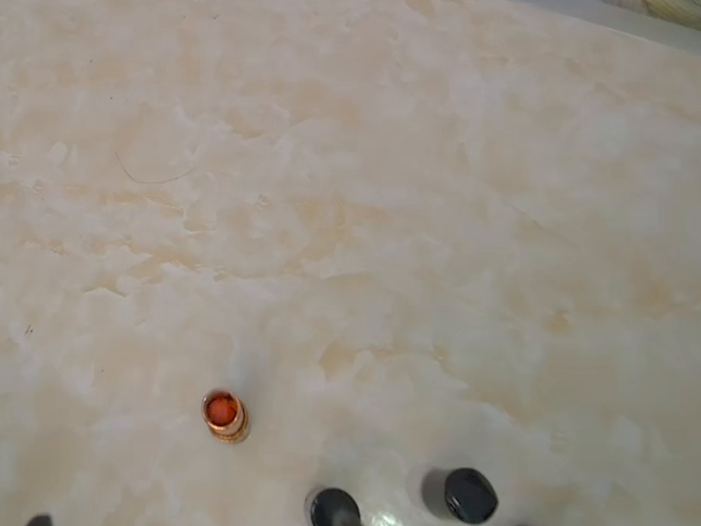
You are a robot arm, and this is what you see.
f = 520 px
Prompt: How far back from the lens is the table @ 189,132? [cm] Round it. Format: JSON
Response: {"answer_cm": 32}

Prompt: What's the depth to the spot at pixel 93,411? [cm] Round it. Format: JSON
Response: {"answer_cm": 25}

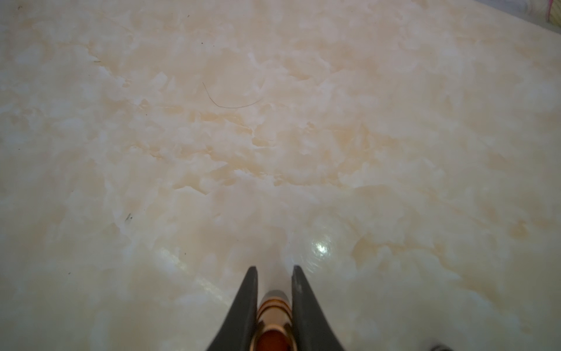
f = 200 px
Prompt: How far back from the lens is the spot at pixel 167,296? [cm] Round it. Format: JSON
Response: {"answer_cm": 13}

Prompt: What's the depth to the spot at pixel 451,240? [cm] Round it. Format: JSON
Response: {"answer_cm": 14}

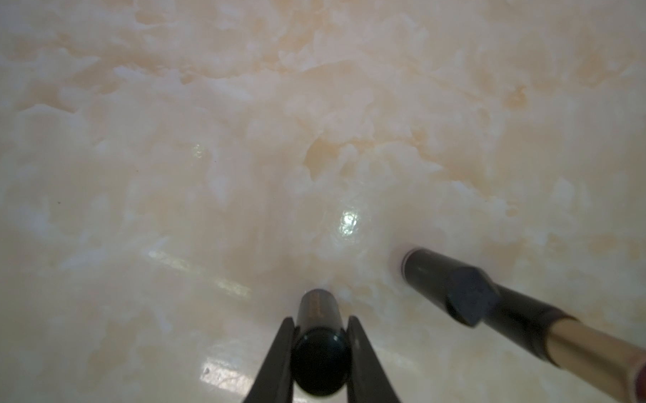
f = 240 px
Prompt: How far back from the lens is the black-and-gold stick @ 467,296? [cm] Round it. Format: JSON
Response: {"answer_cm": 9}

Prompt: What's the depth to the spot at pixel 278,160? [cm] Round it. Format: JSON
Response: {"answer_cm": 12}

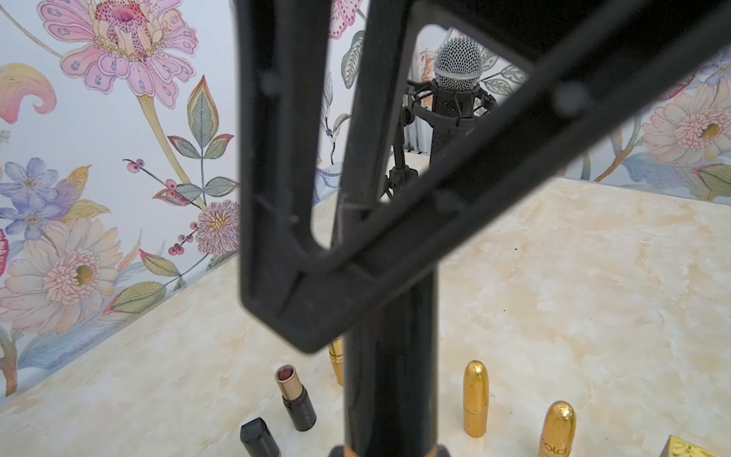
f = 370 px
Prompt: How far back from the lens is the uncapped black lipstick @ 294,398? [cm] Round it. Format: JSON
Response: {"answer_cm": 30}

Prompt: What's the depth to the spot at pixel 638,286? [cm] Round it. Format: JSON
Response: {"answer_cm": 38}

